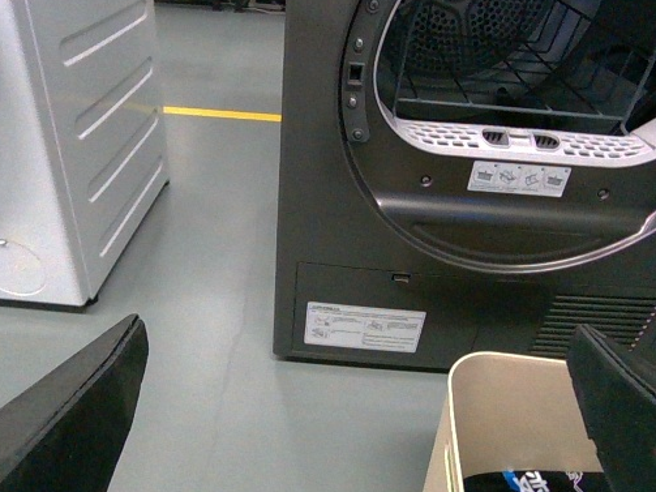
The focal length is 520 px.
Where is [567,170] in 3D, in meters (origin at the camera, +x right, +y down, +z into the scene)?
(0.299, -0.094, 0.658)

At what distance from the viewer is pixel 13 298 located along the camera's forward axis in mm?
846

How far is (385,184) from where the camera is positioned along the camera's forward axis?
66.1 cm

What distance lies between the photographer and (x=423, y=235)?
69.6cm

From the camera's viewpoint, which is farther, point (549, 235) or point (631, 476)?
point (549, 235)

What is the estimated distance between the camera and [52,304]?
34.41 inches

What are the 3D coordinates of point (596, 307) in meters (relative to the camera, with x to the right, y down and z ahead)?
(0.387, 0.088, 0.763)

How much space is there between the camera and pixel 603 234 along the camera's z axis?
69.7 cm

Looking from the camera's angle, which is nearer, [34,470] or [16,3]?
[34,470]

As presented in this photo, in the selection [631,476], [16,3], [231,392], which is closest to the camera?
[631,476]

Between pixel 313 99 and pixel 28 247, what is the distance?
1.693 feet

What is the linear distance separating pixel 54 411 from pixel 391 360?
0.779 m

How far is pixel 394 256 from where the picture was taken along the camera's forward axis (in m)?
0.711

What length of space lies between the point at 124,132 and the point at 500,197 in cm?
67.2

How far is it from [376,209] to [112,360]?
59.5 centimetres

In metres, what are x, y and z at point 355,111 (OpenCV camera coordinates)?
(0.031, -0.156, 0.604)

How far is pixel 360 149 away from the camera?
0.636m

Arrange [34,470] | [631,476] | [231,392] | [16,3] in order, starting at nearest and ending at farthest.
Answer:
[34,470] < [631,476] < [16,3] < [231,392]

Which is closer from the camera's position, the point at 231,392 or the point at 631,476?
the point at 631,476

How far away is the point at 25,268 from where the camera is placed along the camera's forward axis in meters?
0.808

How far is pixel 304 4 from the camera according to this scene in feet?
1.779

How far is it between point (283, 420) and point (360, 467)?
12.3cm

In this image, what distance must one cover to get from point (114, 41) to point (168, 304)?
1.515 ft
